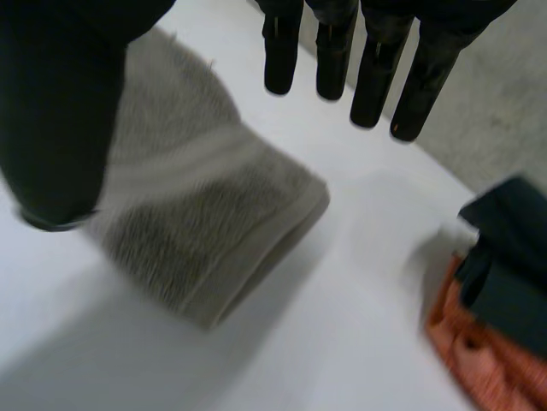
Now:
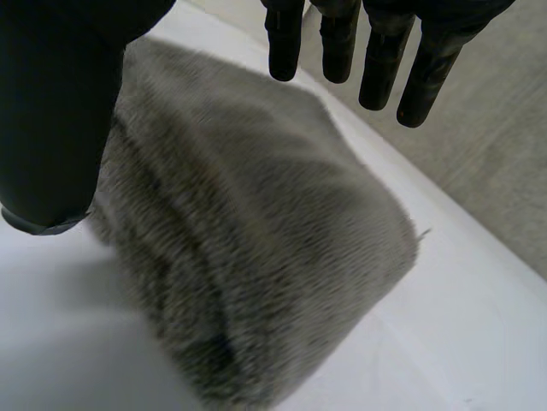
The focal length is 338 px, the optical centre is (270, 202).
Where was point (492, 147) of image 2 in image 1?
out of view
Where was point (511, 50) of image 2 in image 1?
out of view
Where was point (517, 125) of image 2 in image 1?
out of view
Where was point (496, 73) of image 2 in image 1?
out of view
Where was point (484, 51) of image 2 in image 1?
out of view
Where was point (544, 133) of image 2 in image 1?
out of view
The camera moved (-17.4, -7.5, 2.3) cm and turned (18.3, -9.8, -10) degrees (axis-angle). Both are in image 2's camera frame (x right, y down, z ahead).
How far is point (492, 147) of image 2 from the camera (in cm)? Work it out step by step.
In image 1: out of view, so can't triangulate
Estimated depth ≈ 63.0 cm
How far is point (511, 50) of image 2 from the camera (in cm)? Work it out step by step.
In image 1: out of view, so can't triangulate
Estimated depth ≈ 60.9 cm
